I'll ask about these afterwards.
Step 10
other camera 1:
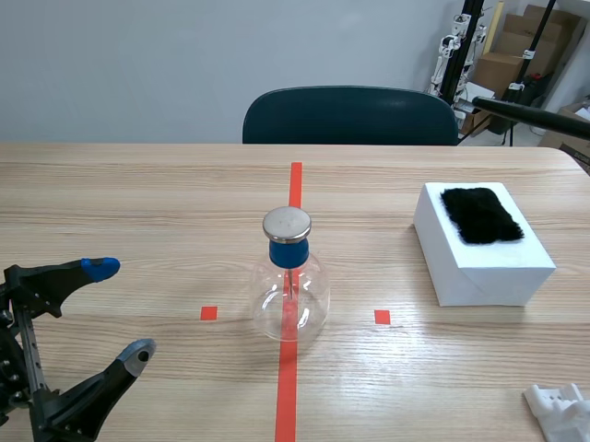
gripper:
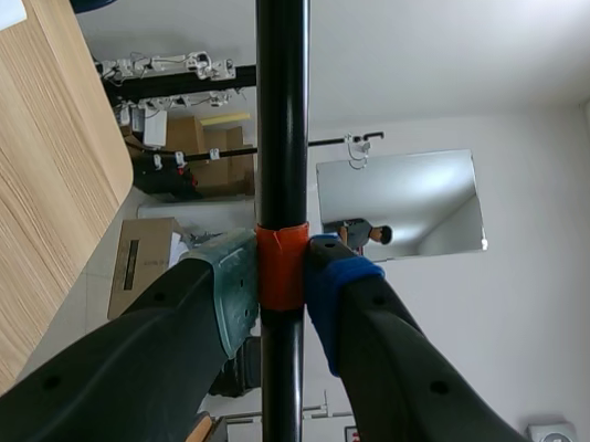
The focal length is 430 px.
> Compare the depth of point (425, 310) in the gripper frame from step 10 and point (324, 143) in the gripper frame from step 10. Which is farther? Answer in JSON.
{"estimate": "point (425, 310) in the gripper frame from step 10"}
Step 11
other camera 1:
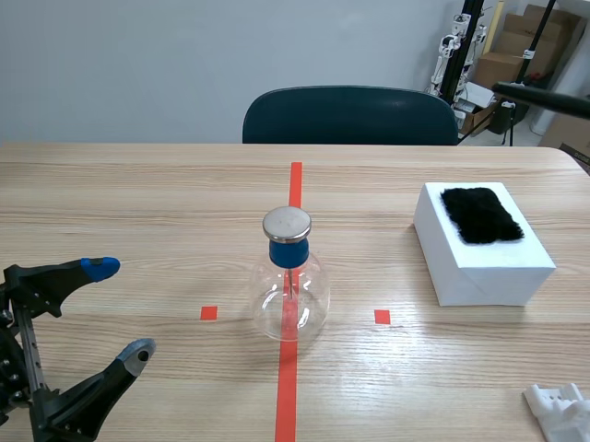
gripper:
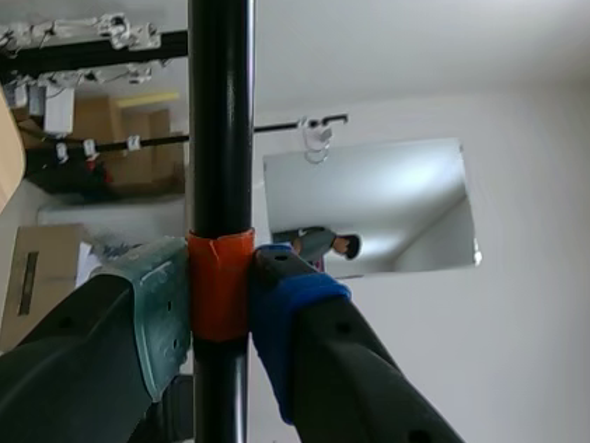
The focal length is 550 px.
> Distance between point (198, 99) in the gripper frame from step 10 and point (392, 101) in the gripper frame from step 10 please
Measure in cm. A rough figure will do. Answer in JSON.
{"estimate_cm": 105}
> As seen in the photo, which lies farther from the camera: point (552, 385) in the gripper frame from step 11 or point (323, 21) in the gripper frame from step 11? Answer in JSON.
{"estimate": "point (552, 385) in the gripper frame from step 11"}
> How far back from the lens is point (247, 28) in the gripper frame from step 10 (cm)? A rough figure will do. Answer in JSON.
{"estimate_cm": 174}
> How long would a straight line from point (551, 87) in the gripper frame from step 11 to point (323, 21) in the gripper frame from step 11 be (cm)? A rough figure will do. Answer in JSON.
{"estimate_cm": 126}
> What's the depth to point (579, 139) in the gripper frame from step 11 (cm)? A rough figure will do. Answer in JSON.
{"estimate_cm": 256}
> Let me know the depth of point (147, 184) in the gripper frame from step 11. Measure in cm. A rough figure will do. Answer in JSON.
{"estimate_cm": 233}
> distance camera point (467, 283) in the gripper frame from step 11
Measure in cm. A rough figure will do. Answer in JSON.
{"estimate_cm": 250}
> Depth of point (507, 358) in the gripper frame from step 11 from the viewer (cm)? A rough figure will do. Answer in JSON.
{"estimate_cm": 243}
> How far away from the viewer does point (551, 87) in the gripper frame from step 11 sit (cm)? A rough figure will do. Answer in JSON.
{"estimate_cm": 261}
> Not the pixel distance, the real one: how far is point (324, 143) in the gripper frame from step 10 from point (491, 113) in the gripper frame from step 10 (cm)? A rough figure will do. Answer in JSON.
{"estimate_cm": 133}
